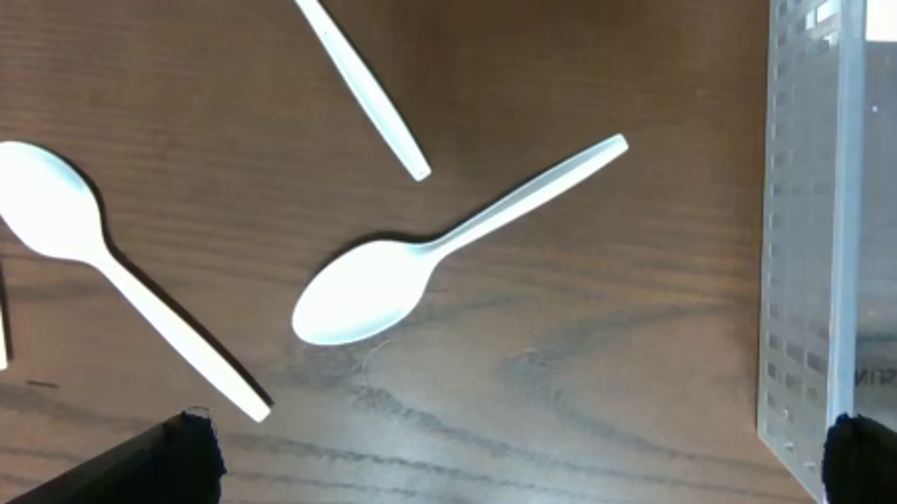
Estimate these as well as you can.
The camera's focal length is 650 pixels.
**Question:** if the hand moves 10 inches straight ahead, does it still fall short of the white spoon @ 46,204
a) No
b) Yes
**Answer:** a

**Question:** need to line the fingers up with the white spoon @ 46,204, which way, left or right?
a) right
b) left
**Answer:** b

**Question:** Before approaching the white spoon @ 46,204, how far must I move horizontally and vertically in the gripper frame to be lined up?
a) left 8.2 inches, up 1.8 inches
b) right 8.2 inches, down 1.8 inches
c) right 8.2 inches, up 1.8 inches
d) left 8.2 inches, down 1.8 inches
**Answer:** d

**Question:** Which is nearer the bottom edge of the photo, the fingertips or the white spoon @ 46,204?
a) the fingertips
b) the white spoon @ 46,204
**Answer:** a

